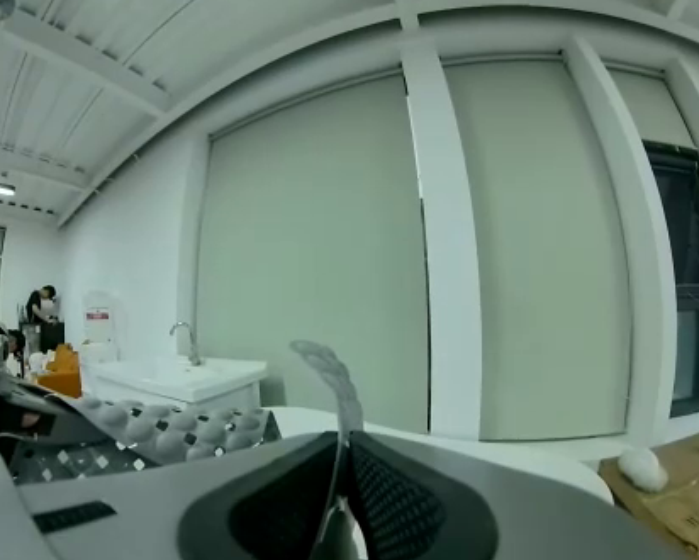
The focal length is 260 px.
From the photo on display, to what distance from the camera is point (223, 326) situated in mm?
1539

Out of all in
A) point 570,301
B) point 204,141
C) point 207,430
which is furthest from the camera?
point 204,141

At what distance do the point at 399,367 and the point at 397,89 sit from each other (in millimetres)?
1583

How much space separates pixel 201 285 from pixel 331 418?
128.8 cm

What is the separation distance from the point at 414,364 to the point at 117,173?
3540mm

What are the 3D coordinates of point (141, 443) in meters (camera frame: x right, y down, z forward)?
(-0.179, 0.137, 0.156)

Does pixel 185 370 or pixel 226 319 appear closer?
pixel 185 370

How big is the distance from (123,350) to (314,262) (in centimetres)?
199.4

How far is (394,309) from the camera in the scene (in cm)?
121.5

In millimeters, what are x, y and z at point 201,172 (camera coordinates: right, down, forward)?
(-1139, -855, 1763)

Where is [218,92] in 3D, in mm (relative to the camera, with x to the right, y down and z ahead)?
(-1031, -1523, 1692)

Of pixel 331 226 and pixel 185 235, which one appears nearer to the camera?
pixel 331 226

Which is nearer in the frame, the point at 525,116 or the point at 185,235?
the point at 525,116

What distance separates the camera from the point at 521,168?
1.076m

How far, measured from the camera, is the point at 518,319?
100.3 cm

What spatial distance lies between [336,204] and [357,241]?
25.2 cm

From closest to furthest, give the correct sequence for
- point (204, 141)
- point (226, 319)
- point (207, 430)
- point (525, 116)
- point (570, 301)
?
point (207, 430) → point (570, 301) → point (525, 116) → point (226, 319) → point (204, 141)

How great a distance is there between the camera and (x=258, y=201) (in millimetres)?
1575

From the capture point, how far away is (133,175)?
2.052 metres

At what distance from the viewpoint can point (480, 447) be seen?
83.0 centimetres

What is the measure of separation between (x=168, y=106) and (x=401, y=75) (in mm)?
1817

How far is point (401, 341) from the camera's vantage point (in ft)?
3.885

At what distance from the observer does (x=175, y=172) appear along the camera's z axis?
173.1 cm
